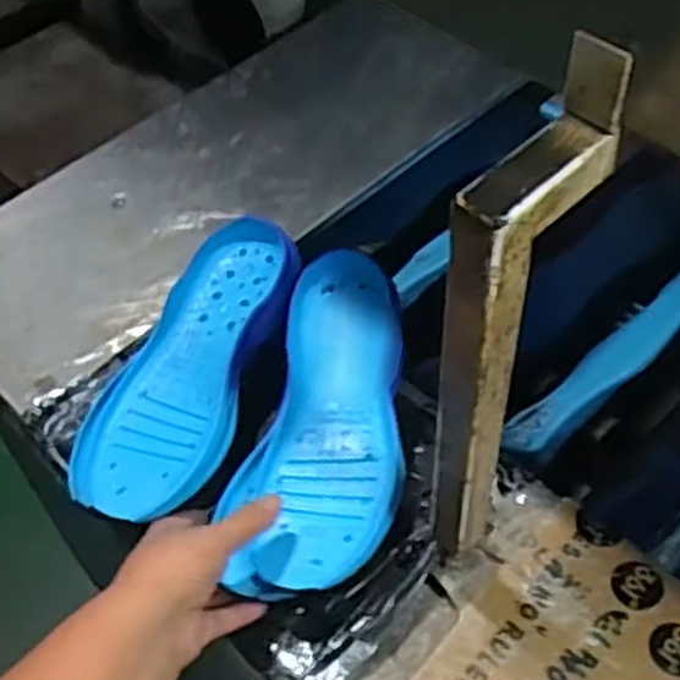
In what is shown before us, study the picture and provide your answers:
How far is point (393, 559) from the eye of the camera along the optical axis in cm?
61.9

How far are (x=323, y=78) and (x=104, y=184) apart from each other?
0.262 m

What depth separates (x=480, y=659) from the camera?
582mm

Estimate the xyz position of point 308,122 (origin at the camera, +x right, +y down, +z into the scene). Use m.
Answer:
(-0.031, -0.216, 0.930)

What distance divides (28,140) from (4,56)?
0.192 m

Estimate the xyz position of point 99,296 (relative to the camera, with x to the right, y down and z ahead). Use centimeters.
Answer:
(-21.1, -3.8, 80.9)

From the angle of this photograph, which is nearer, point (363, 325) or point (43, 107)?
point (363, 325)

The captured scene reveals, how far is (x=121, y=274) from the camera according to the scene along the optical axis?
826 mm

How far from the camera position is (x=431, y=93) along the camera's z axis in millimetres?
974

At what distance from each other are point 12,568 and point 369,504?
105.3cm

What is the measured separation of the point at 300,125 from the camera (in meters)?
0.929

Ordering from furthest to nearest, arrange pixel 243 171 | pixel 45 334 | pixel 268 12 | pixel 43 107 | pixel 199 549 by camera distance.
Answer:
pixel 268 12 > pixel 43 107 > pixel 243 171 > pixel 45 334 > pixel 199 549

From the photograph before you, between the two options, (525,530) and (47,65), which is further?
(47,65)

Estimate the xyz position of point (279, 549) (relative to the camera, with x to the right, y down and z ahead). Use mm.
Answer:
(-39, 137, 598)

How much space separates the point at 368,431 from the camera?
634 millimetres

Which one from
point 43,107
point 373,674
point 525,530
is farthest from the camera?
point 43,107

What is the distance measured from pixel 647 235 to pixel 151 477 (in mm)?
558

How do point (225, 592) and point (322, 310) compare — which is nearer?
point (225, 592)

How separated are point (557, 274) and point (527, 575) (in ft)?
1.325

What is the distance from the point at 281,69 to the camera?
100.0 centimetres

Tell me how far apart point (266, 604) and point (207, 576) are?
0.094 m

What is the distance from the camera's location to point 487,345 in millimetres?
416

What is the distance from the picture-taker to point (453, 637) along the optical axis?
1.935 ft
